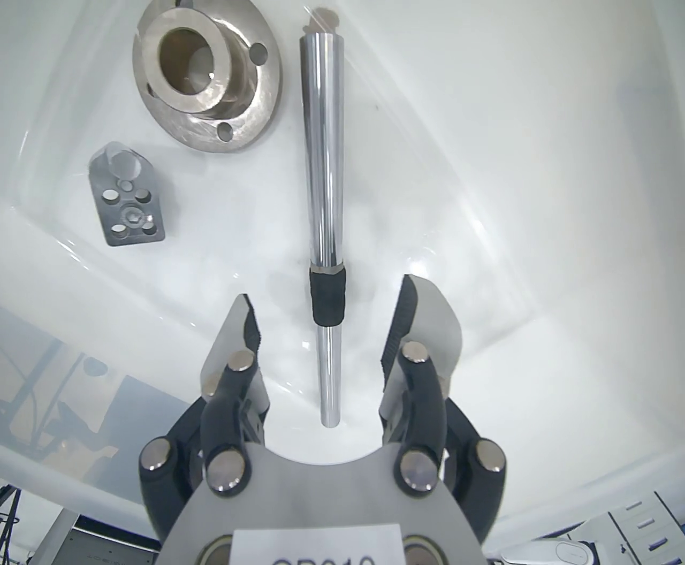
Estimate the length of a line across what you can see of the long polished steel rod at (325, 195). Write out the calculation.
Physical size ~ 25.3 cm
Edge pixels: (320, 8), (333, 426)
Apparent size = sqrt((333 - 320)**2 + (426 - 8)**2) = 418 px
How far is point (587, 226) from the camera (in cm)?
13.8
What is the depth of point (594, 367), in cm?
20.1
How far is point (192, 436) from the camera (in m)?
0.075
